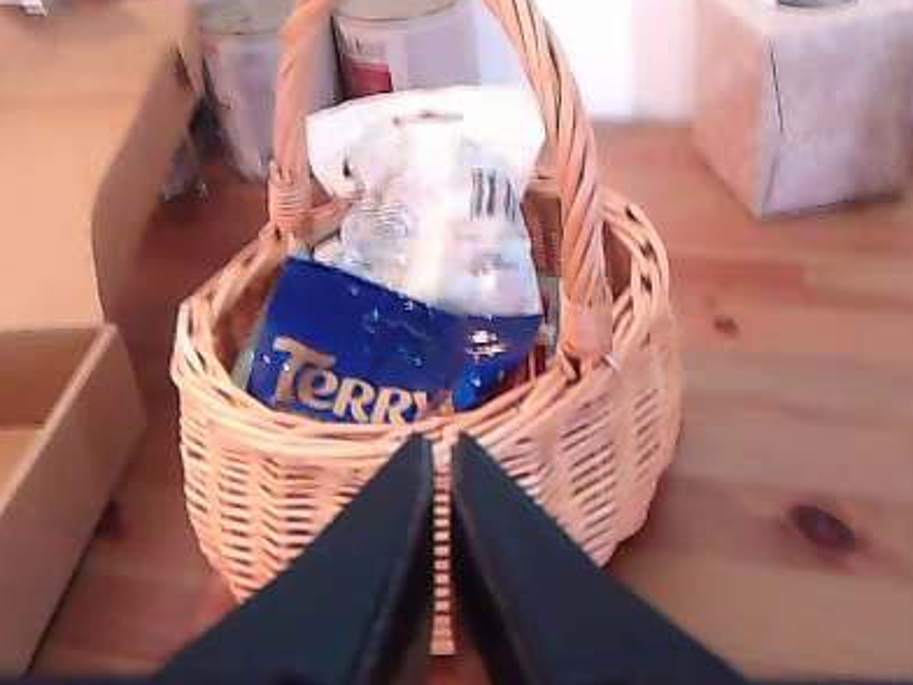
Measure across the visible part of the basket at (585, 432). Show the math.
Physical span ≈ 19.1 cm
Edges: (260, 233), (679, 389)
Apparent span = sqrt((679 - 260)^2 + (389 - 233)^2) = 447 px
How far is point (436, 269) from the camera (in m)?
0.429
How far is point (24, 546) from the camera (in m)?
0.433
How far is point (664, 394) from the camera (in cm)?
41.3
